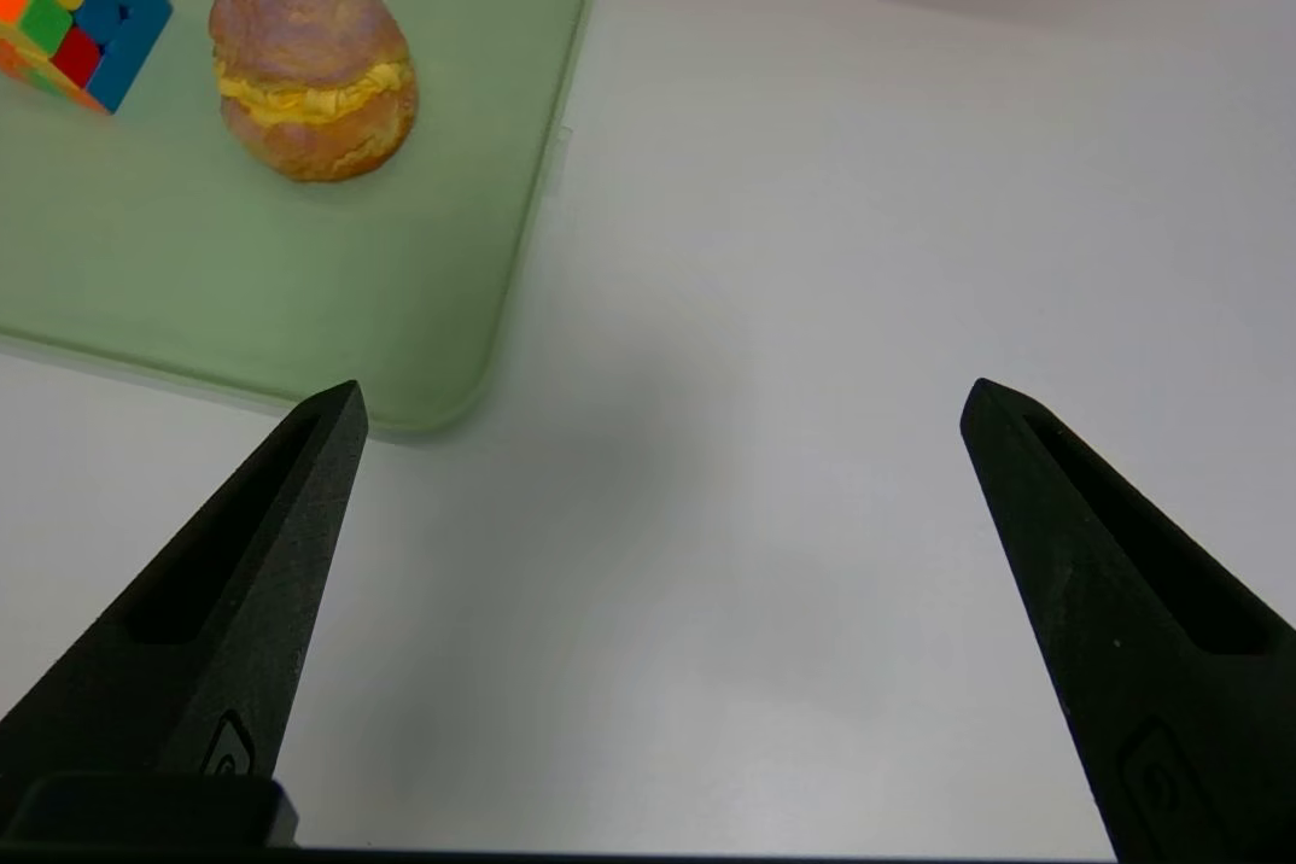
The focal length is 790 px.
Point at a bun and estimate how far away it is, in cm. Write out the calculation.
Location: (317, 85)
Endpoints: (220, 91), (416, 91)
Size in pixels = 416 − 220 = 196 px
True size ≈ 7.0 cm
Depth = focal length × true size ÷ size in pixels = 790 × 7.0 ÷ 196 = 28.2 cm
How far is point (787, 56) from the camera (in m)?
0.319
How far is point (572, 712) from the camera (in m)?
0.282
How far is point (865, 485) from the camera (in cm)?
29.2
